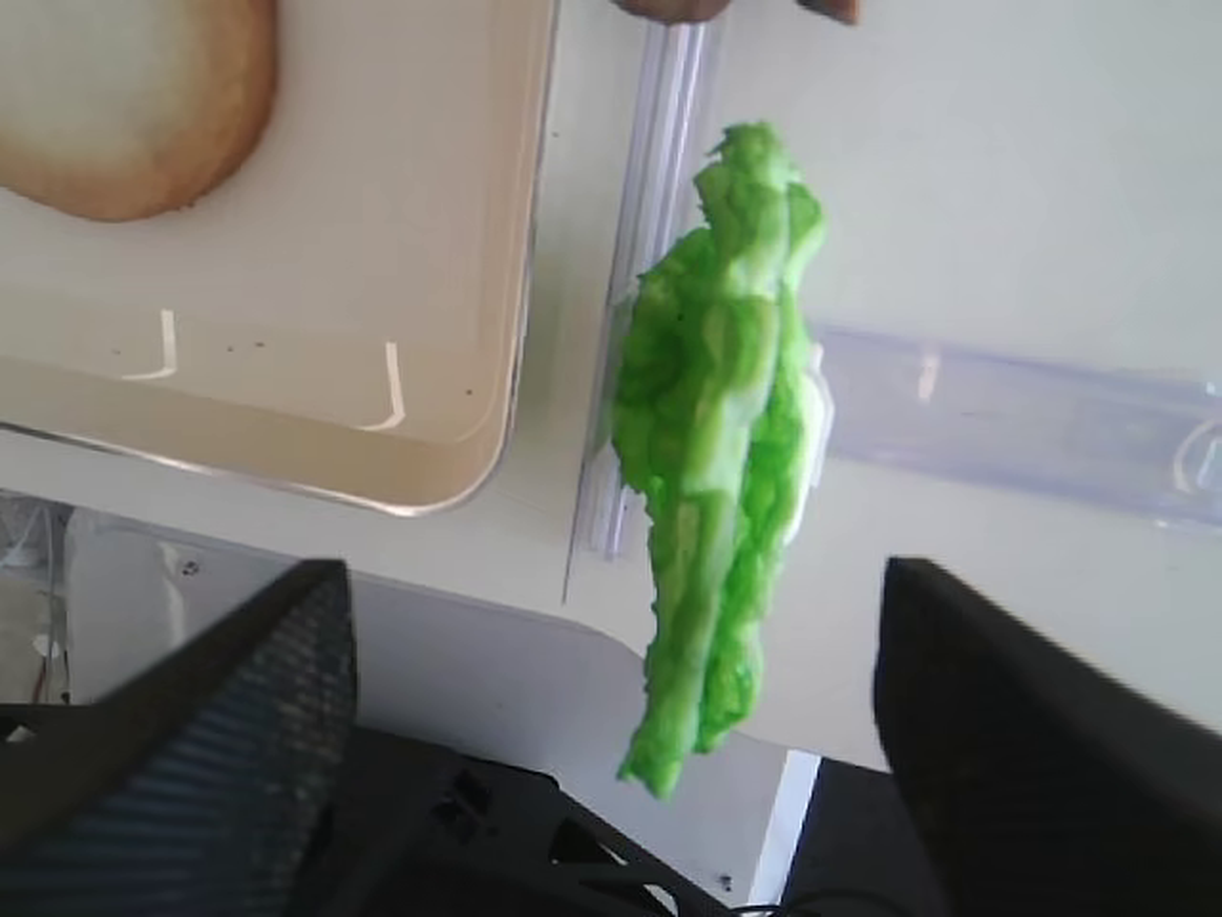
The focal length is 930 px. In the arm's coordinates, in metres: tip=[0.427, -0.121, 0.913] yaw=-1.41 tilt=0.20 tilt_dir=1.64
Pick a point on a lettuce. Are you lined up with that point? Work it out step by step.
Lettuce: pixel (716, 440)
Spot straight below the gripper: (708, 355)
Offset right in the image ~ 0.012 m
Offset up in the image ~ 0.022 m (measured parallel to the ground, though from here the point appears below the landing spot)
Image right, in the arm's axes = (cos(yaw), sin(yaw)) = (cos(-1.41), sin(-1.41)) = (0.160, -0.987)
Image up, in the arm's axes = (-sin(yaw), cos(yaw)) = (0.987, 0.160)
Move = offset right * image right + offset up * image up = 0.012 * (0.160, -0.987) + 0.022 * (0.987, 0.160) = (0.024, -0.008) m
Target = tip + move = (0.427, -0.121) + (0.024, -0.008) = (0.451, -0.129) m
Length of the move = sqrt(0.024**2 + (-0.008)**2) = 0.025 m
Lined up (within 0.02 m)? 0.025 >= 0.02, so no
